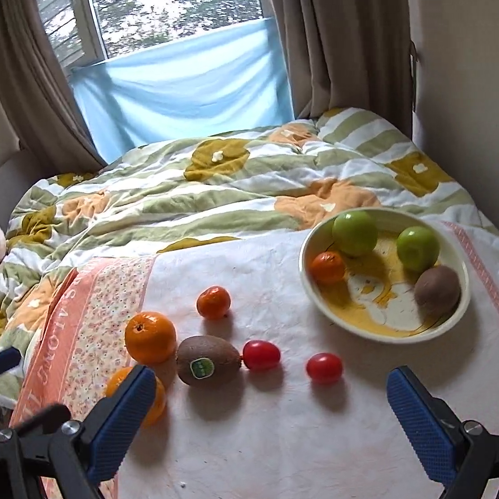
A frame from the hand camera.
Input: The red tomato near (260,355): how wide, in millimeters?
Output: Best guess: 35 millimeters.
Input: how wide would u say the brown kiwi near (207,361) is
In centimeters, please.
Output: I'd estimate 6.0 centimeters.
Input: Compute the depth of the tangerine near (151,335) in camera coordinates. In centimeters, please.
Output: Close to 25.4 centimeters.
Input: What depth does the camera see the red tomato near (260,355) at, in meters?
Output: Roughly 0.246 meters.
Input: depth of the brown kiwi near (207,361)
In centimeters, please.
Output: Roughly 23.2 centimeters from the viewpoint.
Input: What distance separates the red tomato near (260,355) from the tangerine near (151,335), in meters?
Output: Approximately 0.111 meters.
